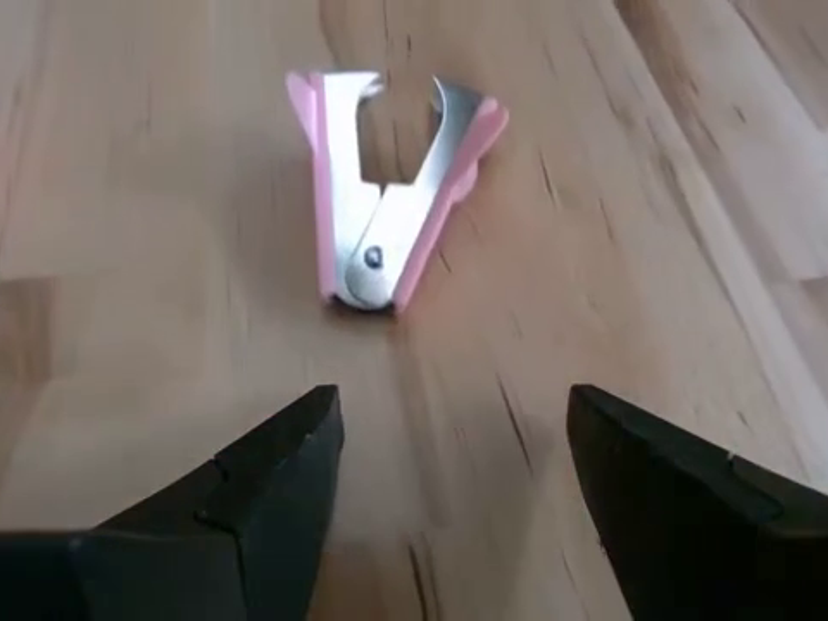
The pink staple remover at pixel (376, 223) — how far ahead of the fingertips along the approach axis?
19 millimeters

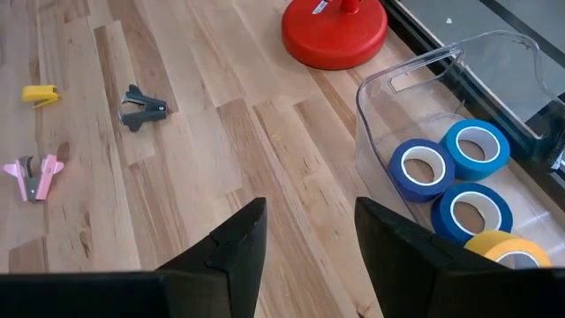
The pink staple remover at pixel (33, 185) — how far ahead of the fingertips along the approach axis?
199 millimeters

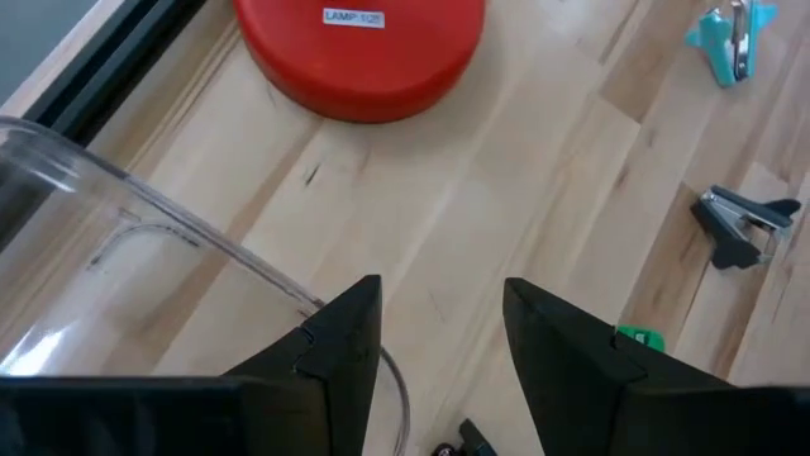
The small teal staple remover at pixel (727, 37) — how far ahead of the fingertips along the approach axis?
220 millimeters

